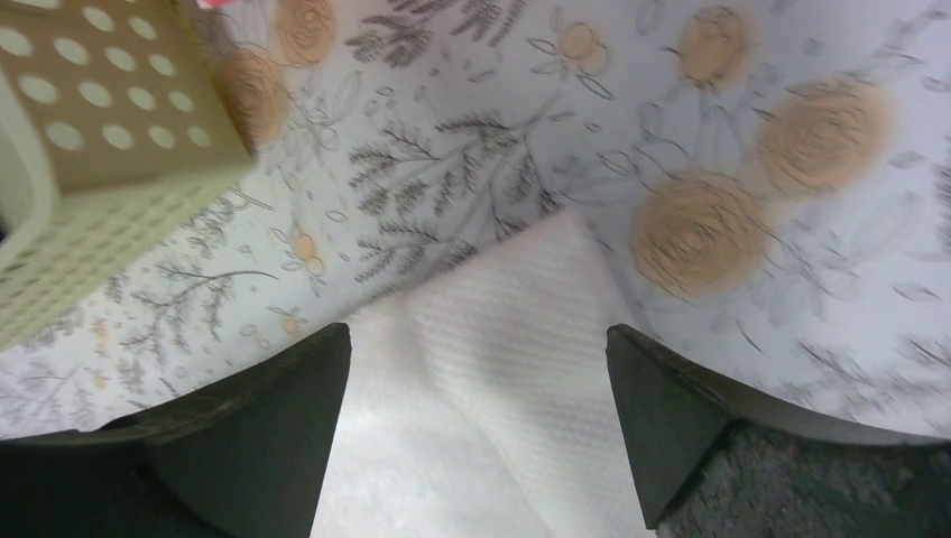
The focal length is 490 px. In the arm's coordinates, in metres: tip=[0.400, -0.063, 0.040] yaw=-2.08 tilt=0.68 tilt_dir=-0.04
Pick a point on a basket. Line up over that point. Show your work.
Basket: at (123, 151)
Spot straight below the gripper: (503, 304)
Gap right in the picture: about -0.113 m
Gap up in the picture: about 0.054 m
Picture right, in the arm's axes = (cos(yaw), sin(yaw)) = (cos(-2.08), sin(-2.08)) = (-0.487, -0.873)
Picture up, in the arm's axes = (-sin(yaw), cos(yaw)) = (0.873, -0.487)
Move = gap right * picture right + gap up * picture up = -0.113 * (-0.487, -0.873) + 0.054 * (0.873, -0.487) = (0.102, 0.072) m
Goal = tip + move = (0.400, -0.063) + (0.102, 0.072) = (0.502, 0.009) m
Distance to move = sqrt(0.102^2 + 0.072^2) = 0.125 m
Lined up before the move (within 0.02 m)? 0.125 >= 0.02, so no
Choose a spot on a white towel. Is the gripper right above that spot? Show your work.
White towel: at (480, 453)
Spot straight below the gripper: (503, 304)
Gap right in the picture: about -0.010 m
Gap up in the picture: about -0.065 m
Picture right, in the arm's axes = (cos(yaw), sin(yaw)) = (cos(-2.08), sin(-2.08)) = (-0.487, -0.873)
Picture up, in the arm's axes = (-sin(yaw), cos(yaw)) = (0.873, -0.487)
Move = gap right * picture right + gap up * picture up = -0.010 * (-0.487, -0.873) + (-0.065) * (0.873, -0.487) = (-0.052, 0.040) m
Goal = tip + move = (0.400, -0.063) + (-0.052, 0.040) = (0.348, -0.023) m
Distance to move = sqrt((-0.052)^2 + 0.040^2) = 0.066 m
Lined up (within 0.02 m)? 0.066 >= 0.02, so no
